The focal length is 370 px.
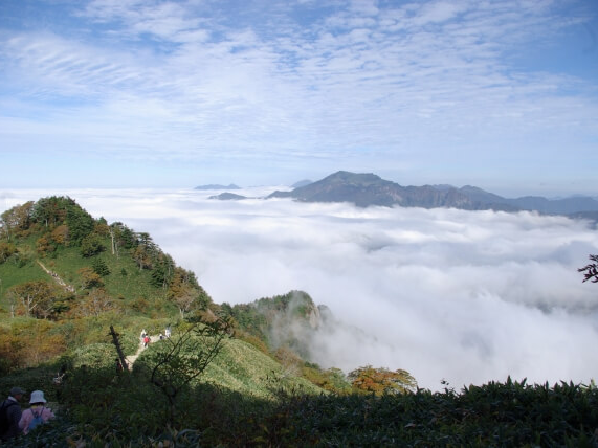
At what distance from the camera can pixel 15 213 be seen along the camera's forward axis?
58.0 metres

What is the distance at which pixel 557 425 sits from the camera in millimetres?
4097

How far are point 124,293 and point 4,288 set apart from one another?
14183 mm

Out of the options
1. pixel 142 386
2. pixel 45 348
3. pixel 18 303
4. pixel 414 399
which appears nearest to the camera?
pixel 414 399

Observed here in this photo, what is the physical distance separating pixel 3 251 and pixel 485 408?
64831 mm

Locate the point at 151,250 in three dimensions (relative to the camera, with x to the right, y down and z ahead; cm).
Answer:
(-2469, 449, 6131)

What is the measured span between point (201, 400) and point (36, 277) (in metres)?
53.1

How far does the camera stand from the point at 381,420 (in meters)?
5.18

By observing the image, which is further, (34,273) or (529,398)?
(34,273)

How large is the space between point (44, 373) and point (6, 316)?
25.7m

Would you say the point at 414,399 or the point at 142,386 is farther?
the point at 142,386

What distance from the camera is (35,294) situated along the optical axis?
1541 inches

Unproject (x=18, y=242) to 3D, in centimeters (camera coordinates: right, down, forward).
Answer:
(-4318, 284, 5589)

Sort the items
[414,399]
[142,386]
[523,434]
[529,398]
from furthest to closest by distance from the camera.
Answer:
[142,386]
[414,399]
[529,398]
[523,434]

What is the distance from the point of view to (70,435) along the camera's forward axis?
4662 mm

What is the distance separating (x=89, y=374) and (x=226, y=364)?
914 centimetres

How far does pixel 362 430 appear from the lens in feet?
16.2

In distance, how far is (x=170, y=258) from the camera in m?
61.8

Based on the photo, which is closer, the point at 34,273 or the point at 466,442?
the point at 466,442

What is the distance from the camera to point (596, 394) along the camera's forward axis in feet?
15.5

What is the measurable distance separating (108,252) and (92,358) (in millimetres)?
46508

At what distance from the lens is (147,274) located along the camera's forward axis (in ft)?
183

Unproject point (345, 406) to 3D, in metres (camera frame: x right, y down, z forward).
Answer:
(0.73, 2.92, 5.95)
